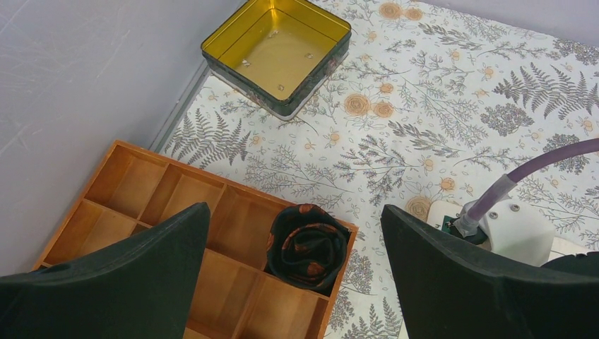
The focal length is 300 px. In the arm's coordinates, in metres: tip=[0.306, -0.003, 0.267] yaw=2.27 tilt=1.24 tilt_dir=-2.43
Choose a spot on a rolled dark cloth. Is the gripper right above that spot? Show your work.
Rolled dark cloth: at (309, 244)
Spot straight below the gripper: (307, 255)
Gap right in the picture ~ 0.002 m
Gap up in the picture ~ 0.014 m
Picture right, in the arm's axes = (cos(yaw), sin(yaw)) = (cos(2.27), sin(2.27)) = (-0.644, 0.765)
Picture up, in the arm's axes = (-sin(yaw), cos(yaw)) = (-0.765, -0.644)
Move = gap right * picture right + gap up * picture up = 0.002 * (-0.644, 0.765) + 0.014 * (-0.765, -0.644) = (-0.012, -0.007) m
Target = tip + move = (0.306, -0.003) + (-0.012, -0.007) = (0.294, -0.010) m
Length of the move = sqrt((-0.012)**2 + (-0.007)**2) = 0.014 m
Lined up (within 0.02 m)? 0.014 < 0.02, so yes
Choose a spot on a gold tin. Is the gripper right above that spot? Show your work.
Gold tin: at (311, 88)
Spot straight below the gripper: (307, 255)
Gap right in the picture ~ 0.008 m
Gap up in the picture ~ 0.248 m
Picture right, in the arm's axes = (cos(yaw), sin(yaw)) = (cos(2.27), sin(2.27)) = (-0.644, 0.765)
Picture up, in the arm's axes = (-sin(yaw), cos(yaw)) = (-0.765, -0.644)
Move = gap right * picture right + gap up * picture up = 0.008 * (-0.644, 0.765) + 0.248 * (-0.765, -0.644) = (-0.195, -0.154) m
Target = tip + move = (0.306, -0.003) + (-0.195, -0.154) = (0.111, -0.157) m
Length of the move = sqrt((-0.195)**2 + (-0.154)**2) = 0.248 m
Lined up (within 0.02 m)? 0.248 >= 0.02, so no
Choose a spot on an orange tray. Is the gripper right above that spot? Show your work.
Orange tray: at (141, 191)
Spot straight below the gripper: (307, 255)
Gap right in the picture ~ -0.235 m
Gap up in the picture ~ 0.094 m
Picture right, in the arm's axes = (cos(yaw), sin(yaw)) = (cos(2.27), sin(2.27)) = (-0.644, 0.765)
Picture up, in the arm's axes = (-sin(yaw), cos(yaw)) = (-0.765, -0.644)
Move = gap right * picture right + gap up * picture up = -0.235 * (-0.644, 0.765) + 0.094 * (-0.765, -0.644) = (0.079, -0.240) m
Target = tip + move = (0.306, -0.003) + (0.079, -0.240) = (0.385, -0.243) m
Length of the move = sqrt(0.079**2 + (-0.240)**2) = 0.253 m
Lined up (within 0.02 m)? 0.253 >= 0.02, so no
